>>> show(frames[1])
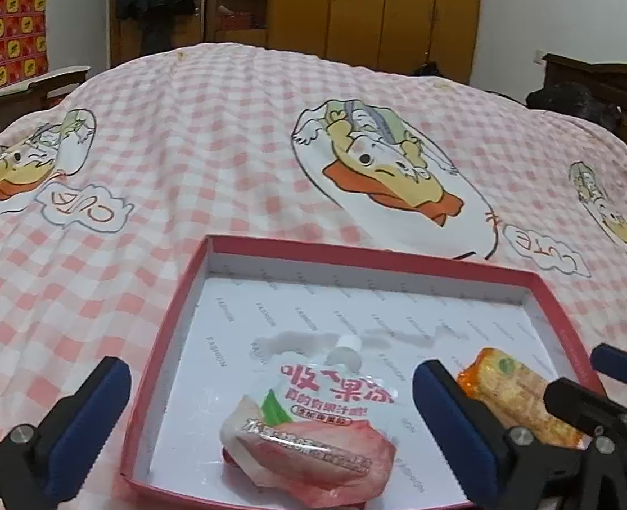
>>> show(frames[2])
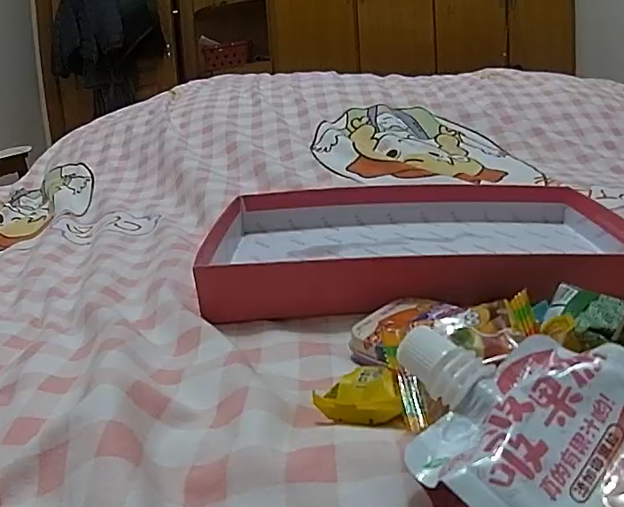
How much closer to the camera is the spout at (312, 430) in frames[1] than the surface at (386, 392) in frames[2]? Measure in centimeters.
5.6

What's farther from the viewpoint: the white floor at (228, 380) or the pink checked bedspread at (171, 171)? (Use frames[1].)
pink checked bedspread

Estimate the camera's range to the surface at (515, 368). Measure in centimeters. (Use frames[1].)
18.4

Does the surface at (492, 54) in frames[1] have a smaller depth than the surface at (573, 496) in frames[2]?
no

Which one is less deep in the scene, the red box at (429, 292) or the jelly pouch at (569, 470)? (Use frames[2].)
jelly pouch

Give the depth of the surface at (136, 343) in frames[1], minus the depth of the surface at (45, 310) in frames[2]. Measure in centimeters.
-16.3

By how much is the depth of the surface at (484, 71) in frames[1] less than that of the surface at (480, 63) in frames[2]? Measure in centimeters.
52.9

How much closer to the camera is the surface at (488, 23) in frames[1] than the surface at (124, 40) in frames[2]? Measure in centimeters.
77.5

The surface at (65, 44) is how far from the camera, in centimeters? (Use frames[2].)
275.7

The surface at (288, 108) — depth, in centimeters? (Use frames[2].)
77.0

